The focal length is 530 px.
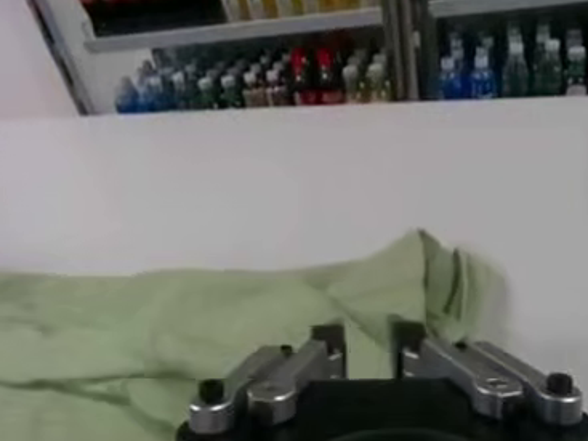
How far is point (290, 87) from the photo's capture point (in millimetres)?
1459

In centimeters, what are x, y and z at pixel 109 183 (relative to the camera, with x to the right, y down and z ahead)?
(-20.1, -4.1, 61.2)

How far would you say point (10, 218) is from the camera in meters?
0.597

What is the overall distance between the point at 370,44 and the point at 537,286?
1255 mm

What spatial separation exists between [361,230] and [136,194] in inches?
10.30

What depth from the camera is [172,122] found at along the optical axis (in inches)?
28.04

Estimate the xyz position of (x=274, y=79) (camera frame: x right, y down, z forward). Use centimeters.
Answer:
(-4.8, -38.2, 145.3)

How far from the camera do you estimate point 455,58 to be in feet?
4.264

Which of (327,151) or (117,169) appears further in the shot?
(117,169)

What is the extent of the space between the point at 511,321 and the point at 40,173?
0.577 metres

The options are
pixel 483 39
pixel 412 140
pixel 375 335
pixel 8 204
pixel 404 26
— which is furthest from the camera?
pixel 483 39

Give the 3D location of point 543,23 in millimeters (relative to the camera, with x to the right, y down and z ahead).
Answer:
(631, -498, 1271)

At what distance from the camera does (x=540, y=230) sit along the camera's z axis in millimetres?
383

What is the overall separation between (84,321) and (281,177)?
0.219 metres

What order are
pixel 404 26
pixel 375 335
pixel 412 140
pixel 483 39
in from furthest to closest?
pixel 483 39, pixel 404 26, pixel 412 140, pixel 375 335

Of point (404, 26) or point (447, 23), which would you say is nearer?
point (404, 26)

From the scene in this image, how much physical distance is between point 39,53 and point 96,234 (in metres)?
2.245

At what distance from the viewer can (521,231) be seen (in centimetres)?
38.7

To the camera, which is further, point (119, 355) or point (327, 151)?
point (327, 151)

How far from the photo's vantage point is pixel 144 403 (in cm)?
33.4

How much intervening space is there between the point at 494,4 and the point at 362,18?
0.304m

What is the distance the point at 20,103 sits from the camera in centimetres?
265.4

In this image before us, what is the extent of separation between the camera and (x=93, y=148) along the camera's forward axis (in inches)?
27.72
